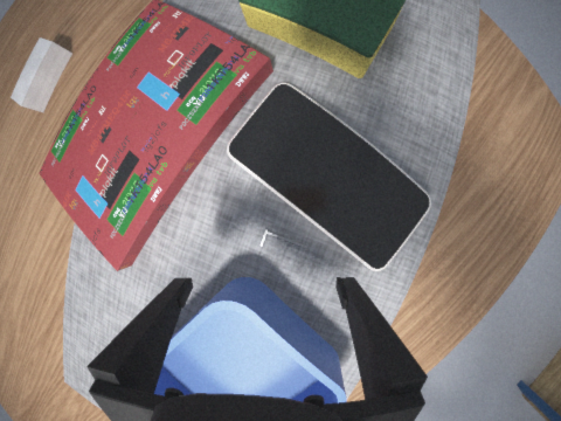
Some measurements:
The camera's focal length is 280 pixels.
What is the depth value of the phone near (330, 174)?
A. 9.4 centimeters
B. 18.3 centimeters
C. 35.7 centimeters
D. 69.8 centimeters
B. 18.3 centimeters
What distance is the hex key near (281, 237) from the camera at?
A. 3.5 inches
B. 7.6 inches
B. 7.6 inches
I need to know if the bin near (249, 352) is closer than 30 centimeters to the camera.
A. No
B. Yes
B. Yes
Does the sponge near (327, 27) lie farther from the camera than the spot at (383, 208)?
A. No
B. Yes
A. No
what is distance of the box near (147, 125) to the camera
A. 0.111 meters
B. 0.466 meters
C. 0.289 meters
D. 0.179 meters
D. 0.179 meters
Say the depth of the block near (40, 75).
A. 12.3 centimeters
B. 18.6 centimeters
B. 18.6 centimeters
